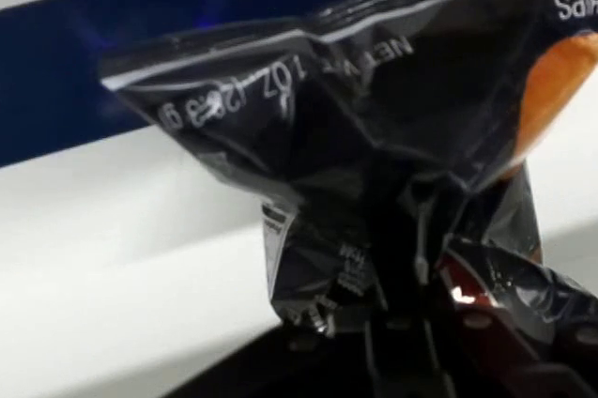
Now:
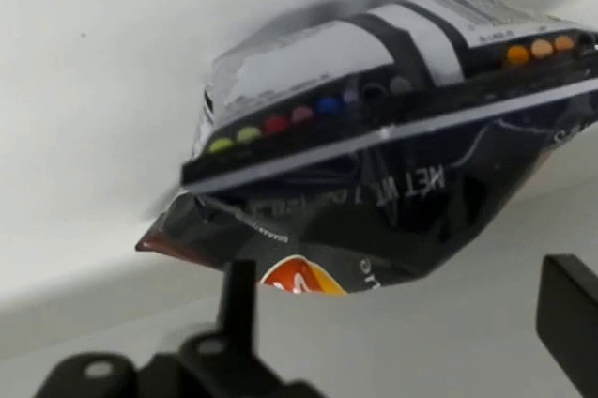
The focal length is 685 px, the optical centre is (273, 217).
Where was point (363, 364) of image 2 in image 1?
out of view
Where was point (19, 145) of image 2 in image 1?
[49, 318]
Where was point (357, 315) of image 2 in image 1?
out of view
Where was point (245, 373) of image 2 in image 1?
on the gripper
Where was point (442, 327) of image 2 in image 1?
out of view
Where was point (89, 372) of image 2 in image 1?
on the gripper
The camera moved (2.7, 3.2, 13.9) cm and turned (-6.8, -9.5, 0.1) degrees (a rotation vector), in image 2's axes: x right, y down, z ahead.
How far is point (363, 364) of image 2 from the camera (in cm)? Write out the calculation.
Match in image 1: out of view, so can't triangulate
Depth ≈ 36.5 cm
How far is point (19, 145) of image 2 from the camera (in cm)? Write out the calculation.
Match in image 1: (49, 318)
Lens distortion: small
With the camera's turn undone = (49, 318) rotated by (6.8, 9.5, -0.1) degrees = (171, 234)
Shift in x = 171 - 19 = 152 px
Pixels from centre = 171 - 273 = -102 px
Depth = (focal length * move right - pixels from centre * move ahead) / shift = (685 * 2.7 - (-102) * 13.9) / 152 = (1849.5 - (-1417.8)) / 152 = 3267.3 / 152 = 21.5 cm
